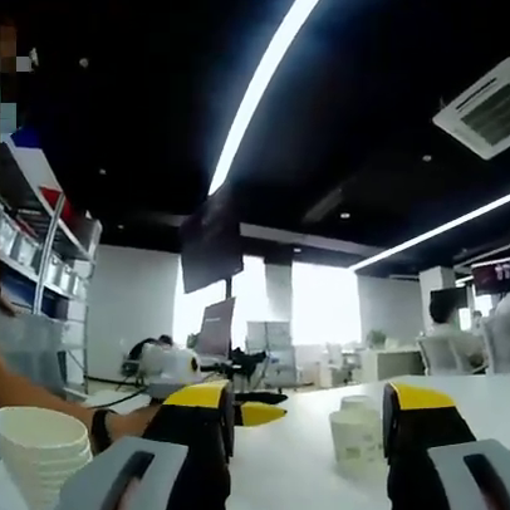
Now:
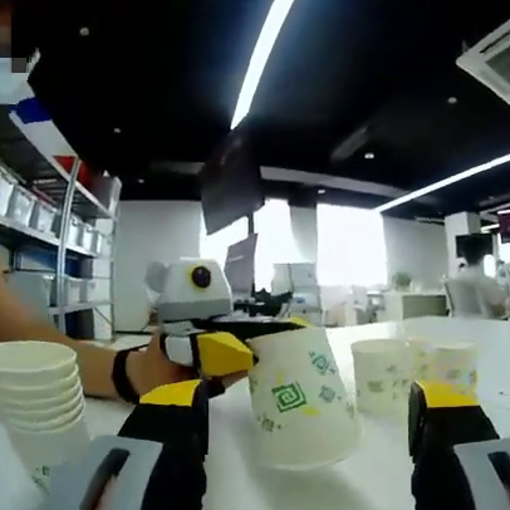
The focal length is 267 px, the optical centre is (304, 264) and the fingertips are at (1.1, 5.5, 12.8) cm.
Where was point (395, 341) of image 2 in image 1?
[371, 411]
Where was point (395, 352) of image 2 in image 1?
[371, 423]
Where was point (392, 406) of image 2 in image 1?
[368, 468]
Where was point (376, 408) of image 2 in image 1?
[353, 472]
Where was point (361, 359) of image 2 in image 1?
[338, 429]
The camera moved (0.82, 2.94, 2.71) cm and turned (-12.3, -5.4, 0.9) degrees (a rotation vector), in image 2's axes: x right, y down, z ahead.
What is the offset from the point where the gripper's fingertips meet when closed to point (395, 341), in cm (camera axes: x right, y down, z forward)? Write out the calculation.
In image 1: (371, 411)
Lens distortion: too large to triangulate
Estimated depth ≈ 31.6 cm
Right of the camera ≈ 11.5 cm
Down from the camera ≈ 9.8 cm
From the fingertips = (right, down, depth) - fingertips = (11.5, 9.8, 31.6) - (1.1, 5.5, 12.8) = (10.4, 4.3, 18.8) cm
Would the fingertips close on that exact spot? no
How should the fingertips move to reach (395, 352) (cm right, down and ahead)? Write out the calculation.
In image 1: (371, 423)
Lens distortion: too large to triangulate
Estimated depth ≈ 26.7 cm
Right of the camera ≈ 9.8 cm
Down from the camera ≈ 9.6 cm
From the fingertips = (right, down, depth) - fingertips = (9.8, 9.6, 26.7) - (1.1, 5.5, 12.8) = (8.7, 4.1, 13.9) cm
Would the fingertips close on that exact spot? no
